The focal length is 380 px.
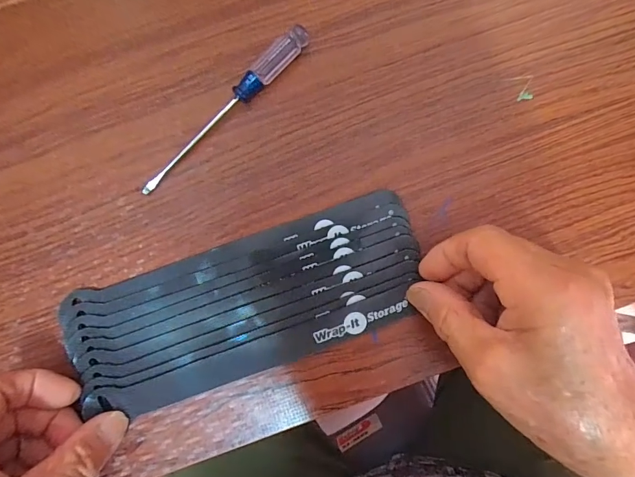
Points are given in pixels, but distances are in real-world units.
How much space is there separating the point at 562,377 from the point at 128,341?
0.679ft

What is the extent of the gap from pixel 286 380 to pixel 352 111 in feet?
0.526

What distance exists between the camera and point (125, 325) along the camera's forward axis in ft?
0.682

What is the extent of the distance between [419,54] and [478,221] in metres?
0.105

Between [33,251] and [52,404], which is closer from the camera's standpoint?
[52,404]

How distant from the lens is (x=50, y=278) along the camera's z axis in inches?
8.48

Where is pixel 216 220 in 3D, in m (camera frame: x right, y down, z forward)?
(-0.059, -0.010, 0.218)

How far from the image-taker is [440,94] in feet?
0.729

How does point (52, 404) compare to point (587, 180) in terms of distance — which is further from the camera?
point (587, 180)

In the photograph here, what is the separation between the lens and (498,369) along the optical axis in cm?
15.6

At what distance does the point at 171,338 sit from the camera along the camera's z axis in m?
0.207

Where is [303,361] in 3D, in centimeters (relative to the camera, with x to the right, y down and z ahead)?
(-0.8, 7.0, 21.3)

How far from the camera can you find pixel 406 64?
224 mm

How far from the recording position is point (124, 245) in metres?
0.215

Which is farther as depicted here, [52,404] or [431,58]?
[431,58]

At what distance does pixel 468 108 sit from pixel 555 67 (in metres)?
0.059

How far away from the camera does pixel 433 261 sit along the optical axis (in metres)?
0.201

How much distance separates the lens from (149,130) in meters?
0.220

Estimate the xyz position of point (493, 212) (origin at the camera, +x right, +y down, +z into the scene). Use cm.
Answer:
(10.3, -1.5, 22.0)

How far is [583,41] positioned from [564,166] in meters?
0.077

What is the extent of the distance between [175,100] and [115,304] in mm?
122
